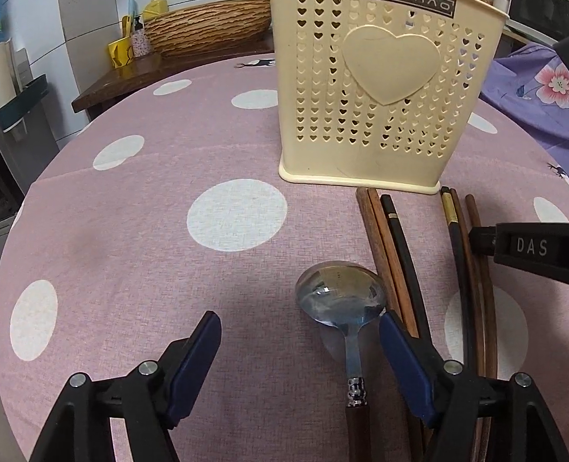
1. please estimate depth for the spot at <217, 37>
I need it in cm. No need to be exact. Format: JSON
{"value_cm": 52}
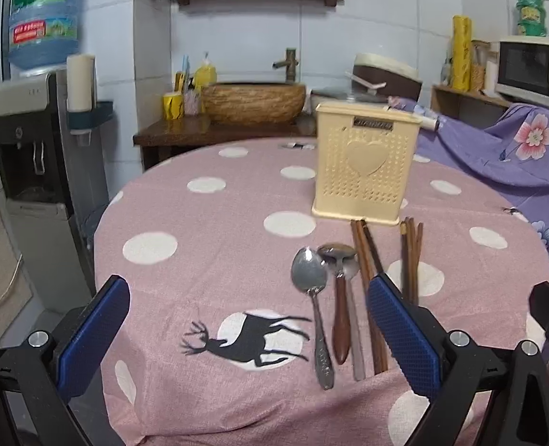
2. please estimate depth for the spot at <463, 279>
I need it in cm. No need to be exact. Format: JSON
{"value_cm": 30}
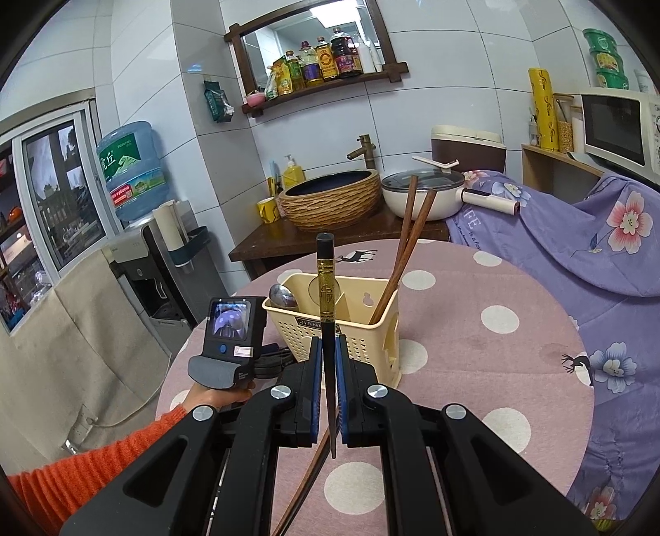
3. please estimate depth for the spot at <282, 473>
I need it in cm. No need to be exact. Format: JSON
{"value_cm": 24}
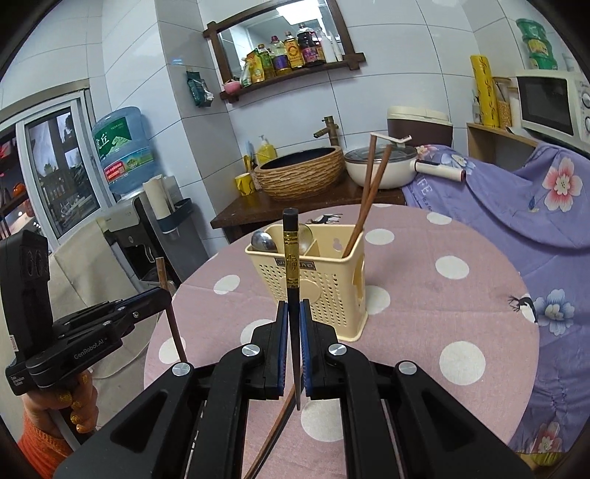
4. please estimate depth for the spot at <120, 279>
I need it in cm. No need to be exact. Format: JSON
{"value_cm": 91}
